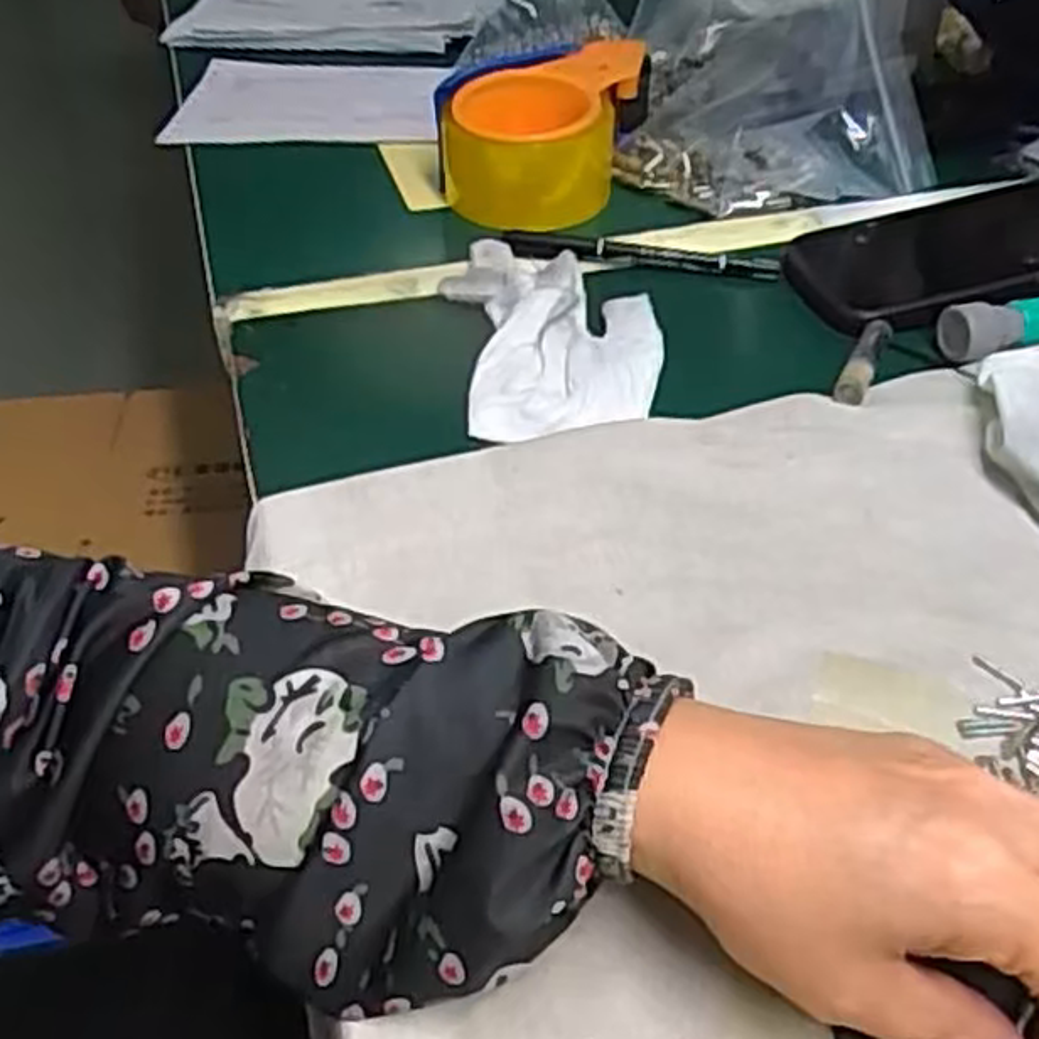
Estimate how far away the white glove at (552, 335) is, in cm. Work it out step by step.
Endpoints: (441, 294), (647, 294)
Real size ~ 9.3 cm
Size in pixels = 647 - 441 = 206 px
Focal length ~ 1100 px
Depth = focal length * real size / size in pixels = 1100 * 9.3 / 206 = 49.7 cm
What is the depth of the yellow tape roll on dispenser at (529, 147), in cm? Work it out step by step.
Endpoints: (449, 97), (636, 97)
Real size ~ 10.8 cm
Size in pixels = 636 - 449 = 187 px
Depth = focal length * real size / size in pixels = 1100 * 10.8 / 187 = 63.5 cm
